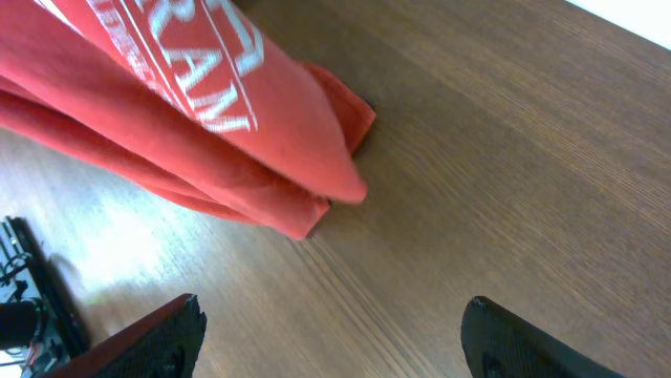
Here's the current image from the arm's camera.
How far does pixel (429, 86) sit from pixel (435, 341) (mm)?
282 millimetres

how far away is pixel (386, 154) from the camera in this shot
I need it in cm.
40.1 centimetres

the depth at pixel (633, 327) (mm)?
298 millimetres

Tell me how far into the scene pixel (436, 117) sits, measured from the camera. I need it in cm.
39.2 centimetres

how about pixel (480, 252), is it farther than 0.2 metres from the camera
yes

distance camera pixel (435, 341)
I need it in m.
0.344 metres

